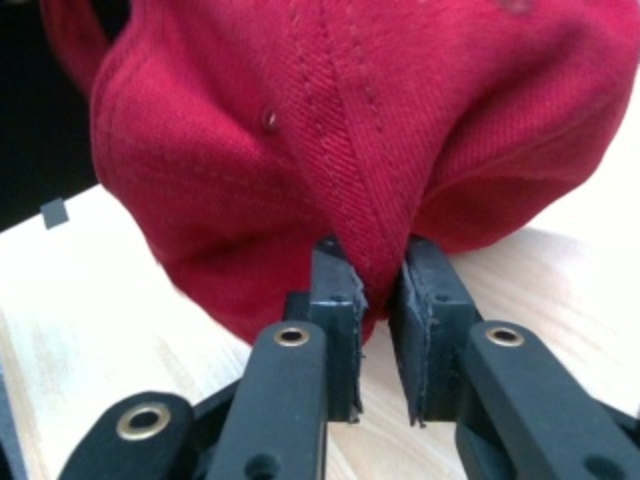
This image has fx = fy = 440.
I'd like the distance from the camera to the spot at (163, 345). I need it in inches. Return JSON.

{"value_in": 10.6}

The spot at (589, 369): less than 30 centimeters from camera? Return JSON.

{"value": true}

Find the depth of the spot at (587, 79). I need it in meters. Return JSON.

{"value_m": 0.090}

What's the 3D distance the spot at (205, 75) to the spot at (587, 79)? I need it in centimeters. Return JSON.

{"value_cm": 8.2}

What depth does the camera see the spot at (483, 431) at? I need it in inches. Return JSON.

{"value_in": 2.6}

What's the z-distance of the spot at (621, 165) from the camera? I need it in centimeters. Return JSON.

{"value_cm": 31.1}

